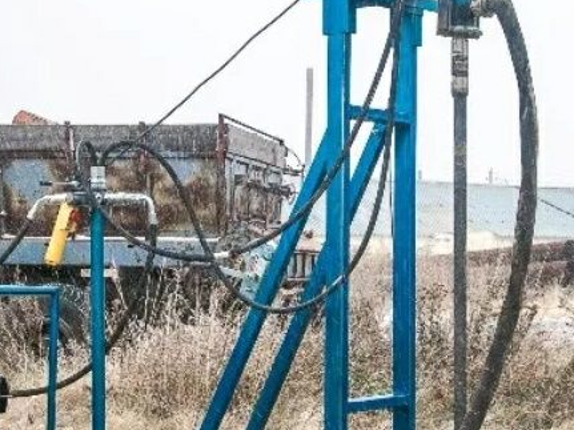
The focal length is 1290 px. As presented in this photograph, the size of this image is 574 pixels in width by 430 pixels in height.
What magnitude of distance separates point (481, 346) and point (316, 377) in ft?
4.19

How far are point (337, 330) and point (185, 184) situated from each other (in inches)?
234

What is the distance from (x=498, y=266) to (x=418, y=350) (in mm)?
2628

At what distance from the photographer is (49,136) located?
482 inches

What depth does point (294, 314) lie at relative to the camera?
6.33 meters

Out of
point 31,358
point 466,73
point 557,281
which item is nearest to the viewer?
point 466,73

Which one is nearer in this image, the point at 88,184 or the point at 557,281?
the point at 88,184

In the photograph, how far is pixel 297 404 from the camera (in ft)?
30.5

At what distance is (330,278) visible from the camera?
6.01 metres

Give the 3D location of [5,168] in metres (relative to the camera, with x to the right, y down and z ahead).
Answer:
(-2.67, -0.45, 12.39)

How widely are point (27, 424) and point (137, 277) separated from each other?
2.79m

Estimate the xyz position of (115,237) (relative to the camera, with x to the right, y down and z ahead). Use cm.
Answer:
(-152, 20, 1150)

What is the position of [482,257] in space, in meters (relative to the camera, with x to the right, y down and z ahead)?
(3.45, 0.75, 22.55)

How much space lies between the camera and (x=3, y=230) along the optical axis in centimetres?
1238

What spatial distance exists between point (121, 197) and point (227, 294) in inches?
210

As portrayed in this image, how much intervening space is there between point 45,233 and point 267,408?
20.4 ft

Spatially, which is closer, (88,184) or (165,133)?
(88,184)

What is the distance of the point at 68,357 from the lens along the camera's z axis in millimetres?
10973

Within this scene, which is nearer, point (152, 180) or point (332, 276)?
point (332, 276)

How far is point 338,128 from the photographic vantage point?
19.6 feet

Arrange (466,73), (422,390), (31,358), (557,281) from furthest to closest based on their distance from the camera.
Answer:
(557,281) > (31,358) > (422,390) > (466,73)

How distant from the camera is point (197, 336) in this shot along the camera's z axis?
378 inches

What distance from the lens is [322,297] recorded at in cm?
581
